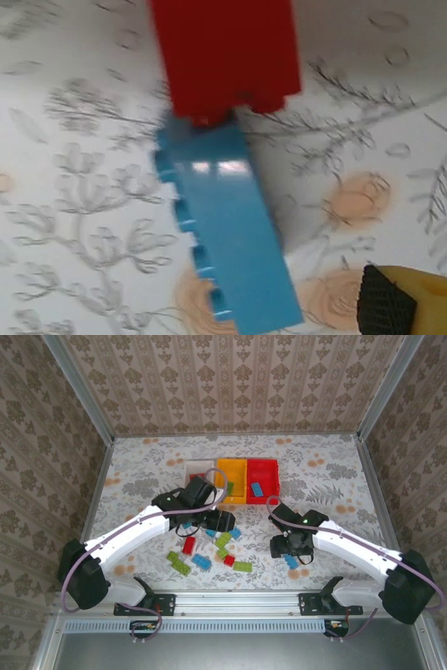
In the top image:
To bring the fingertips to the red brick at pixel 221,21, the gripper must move 0.5 inches to the right, 1.6 inches up and 1.6 inches forward.
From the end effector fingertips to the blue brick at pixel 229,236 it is 1.6 inches.
